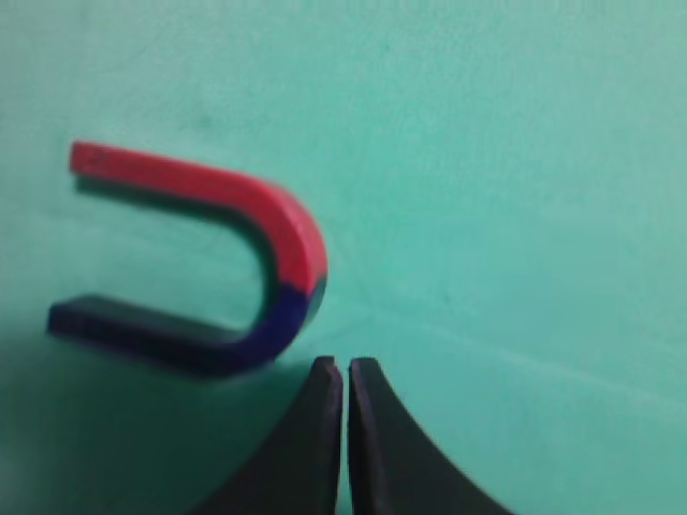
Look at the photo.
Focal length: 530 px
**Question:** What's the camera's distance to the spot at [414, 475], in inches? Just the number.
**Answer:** 2.8

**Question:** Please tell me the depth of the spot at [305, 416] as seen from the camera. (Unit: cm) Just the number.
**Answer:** 8.7

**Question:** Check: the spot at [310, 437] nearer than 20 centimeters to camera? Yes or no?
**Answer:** Yes.

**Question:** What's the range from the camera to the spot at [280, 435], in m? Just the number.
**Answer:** 0.082

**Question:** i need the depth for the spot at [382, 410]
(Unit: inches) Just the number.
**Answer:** 3.5

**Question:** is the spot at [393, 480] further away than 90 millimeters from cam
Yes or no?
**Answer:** No.

